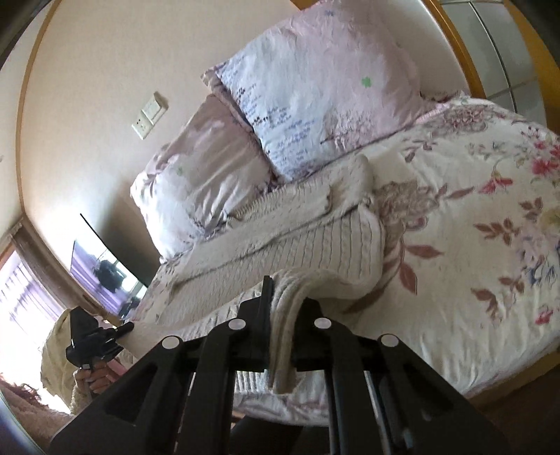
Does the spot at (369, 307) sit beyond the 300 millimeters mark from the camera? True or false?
False.
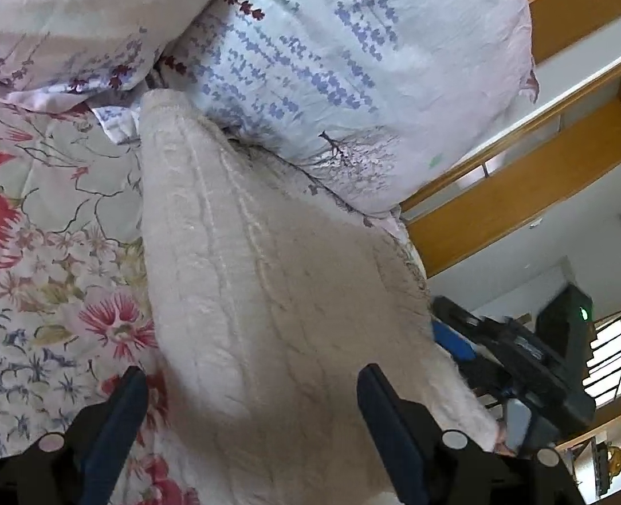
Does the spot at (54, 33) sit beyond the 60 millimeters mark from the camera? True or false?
True.
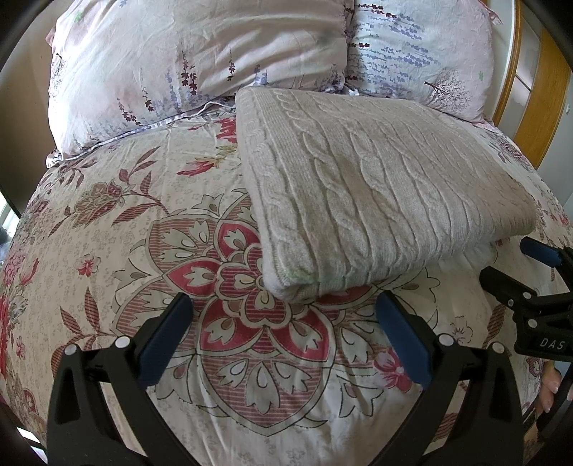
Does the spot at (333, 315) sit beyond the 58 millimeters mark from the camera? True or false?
True.
